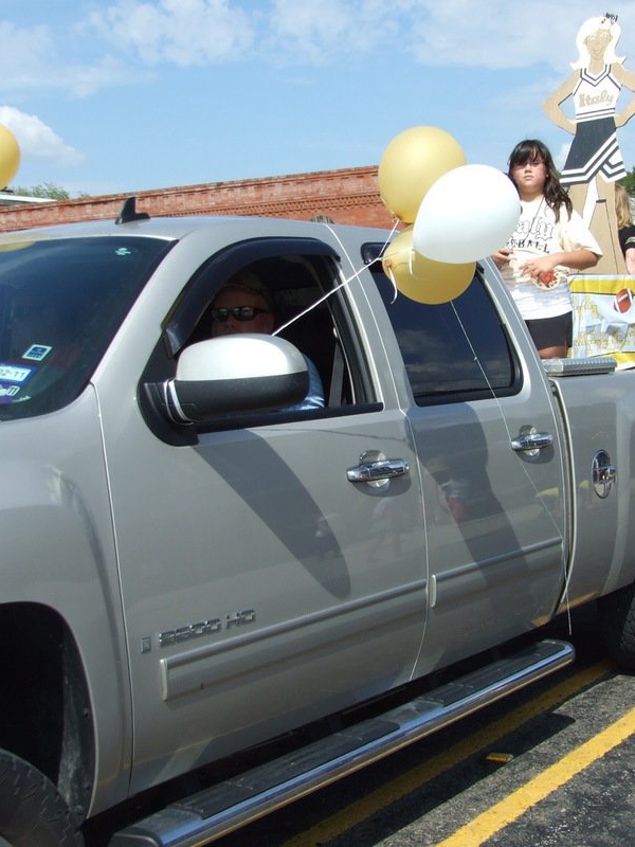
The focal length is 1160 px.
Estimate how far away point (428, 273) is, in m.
3.555
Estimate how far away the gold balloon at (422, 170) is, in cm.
378.3
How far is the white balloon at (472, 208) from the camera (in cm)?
334.0
